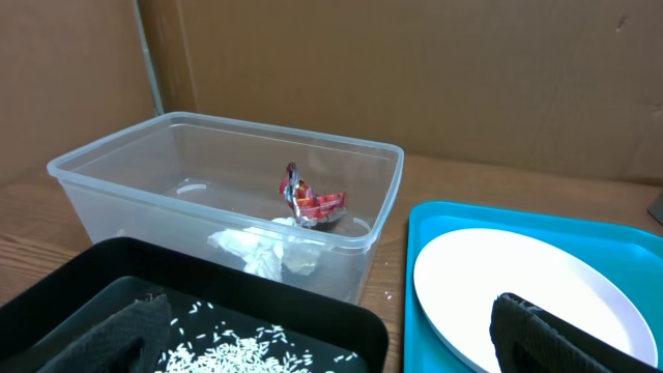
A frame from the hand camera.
What lateral offset separates the red wrapper located at <316, 208> from the gripper's fingertips? (in centimeters) Tell me briefly. Should be 1.6 centimeters left.
Sideways, where's the teal tray located at <617, 249> compared to the fingertips? (in centimeters) Tell me briefly. Should be 33.5 centimeters right.
How far should I advance the hand so its fingertips are level with the teal tray located at <617, 249>? (in centimeters) Tell me briefly. The teal tray located at <617, 249>: 25.0 centimeters.
